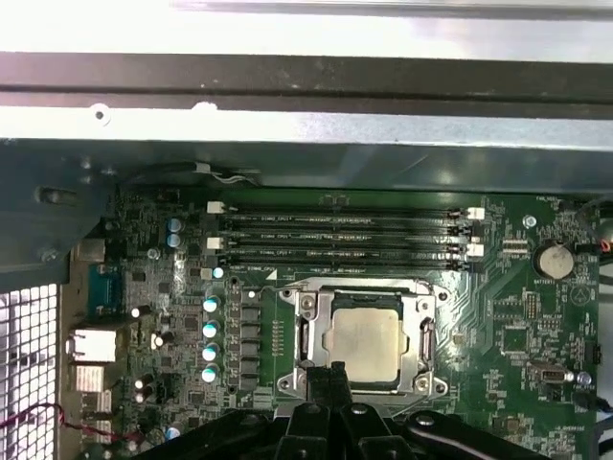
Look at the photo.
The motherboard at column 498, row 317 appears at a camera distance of 229 mm.
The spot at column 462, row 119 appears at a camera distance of 81 mm.
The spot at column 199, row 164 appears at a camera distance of 183 mm.
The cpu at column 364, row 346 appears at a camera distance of 221 mm.
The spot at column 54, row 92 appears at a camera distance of 81 mm.
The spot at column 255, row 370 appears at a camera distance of 222 mm.
